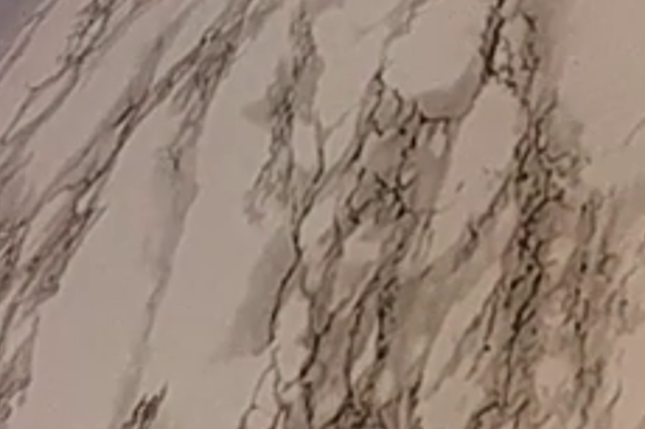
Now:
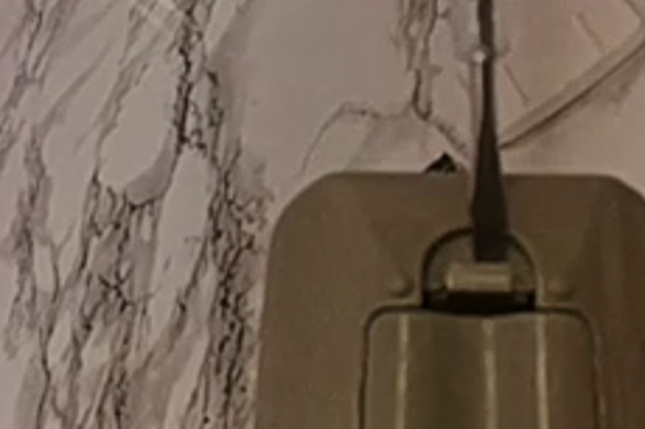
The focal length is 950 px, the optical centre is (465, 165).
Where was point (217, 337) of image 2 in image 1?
[510, 274]
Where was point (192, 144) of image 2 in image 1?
[500, 79]
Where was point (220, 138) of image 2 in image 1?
[533, 84]
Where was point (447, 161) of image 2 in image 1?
out of view
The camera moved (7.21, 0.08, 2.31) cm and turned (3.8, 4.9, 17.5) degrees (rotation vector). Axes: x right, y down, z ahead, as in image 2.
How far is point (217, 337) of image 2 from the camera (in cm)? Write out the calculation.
Match in image 1: (510, 274)
Lens distortion: too large to triangulate
Depth by eye ≈ 26.0 cm
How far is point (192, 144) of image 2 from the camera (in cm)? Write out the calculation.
Match in image 1: (500, 79)
Lens distortion: too large to triangulate
Depth by eye ≈ 32.1 cm
